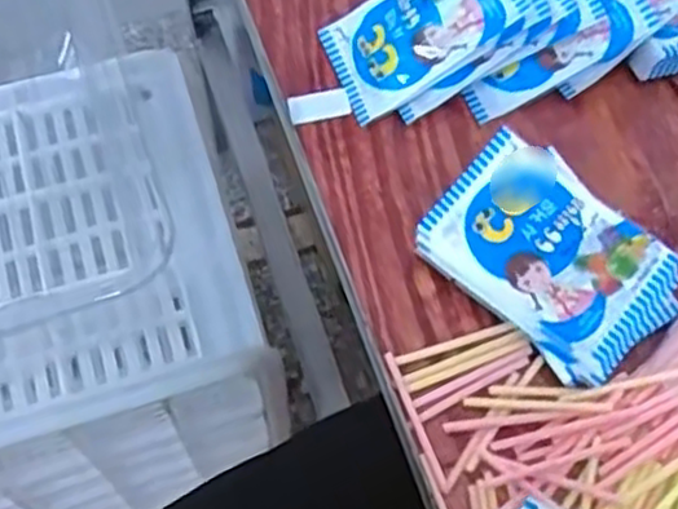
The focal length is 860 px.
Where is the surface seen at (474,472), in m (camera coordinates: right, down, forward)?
(0.058, 0.093, 0.369)

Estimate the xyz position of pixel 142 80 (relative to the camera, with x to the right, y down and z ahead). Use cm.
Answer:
(-16.9, -15.0, 75.0)

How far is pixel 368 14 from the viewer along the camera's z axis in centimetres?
46.8

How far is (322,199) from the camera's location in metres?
0.43

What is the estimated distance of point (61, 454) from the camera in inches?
25.78

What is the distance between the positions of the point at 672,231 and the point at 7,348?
1.460 feet

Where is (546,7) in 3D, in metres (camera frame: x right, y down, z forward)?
(0.105, -0.126, 0.434)

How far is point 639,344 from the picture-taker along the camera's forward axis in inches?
15.46

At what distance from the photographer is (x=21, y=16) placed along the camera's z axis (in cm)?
128.6

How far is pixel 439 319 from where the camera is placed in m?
0.40

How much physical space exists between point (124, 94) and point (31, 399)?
277 mm

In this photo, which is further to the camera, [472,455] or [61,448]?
[61,448]

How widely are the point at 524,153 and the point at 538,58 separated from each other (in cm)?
6.1

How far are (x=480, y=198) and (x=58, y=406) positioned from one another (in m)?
0.35

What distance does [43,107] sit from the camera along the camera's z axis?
29.05 inches

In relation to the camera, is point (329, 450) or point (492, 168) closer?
point (492, 168)

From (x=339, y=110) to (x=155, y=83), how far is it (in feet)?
1.11

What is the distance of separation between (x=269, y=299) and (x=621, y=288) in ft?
2.48

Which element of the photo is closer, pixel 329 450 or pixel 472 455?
pixel 472 455

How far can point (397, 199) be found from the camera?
42.9 centimetres

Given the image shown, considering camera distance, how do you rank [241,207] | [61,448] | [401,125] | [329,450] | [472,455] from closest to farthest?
1. [472,455]
2. [401,125]
3. [329,450]
4. [61,448]
5. [241,207]

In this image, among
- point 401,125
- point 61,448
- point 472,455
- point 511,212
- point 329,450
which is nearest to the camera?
point 472,455

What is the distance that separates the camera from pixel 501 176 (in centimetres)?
41.3
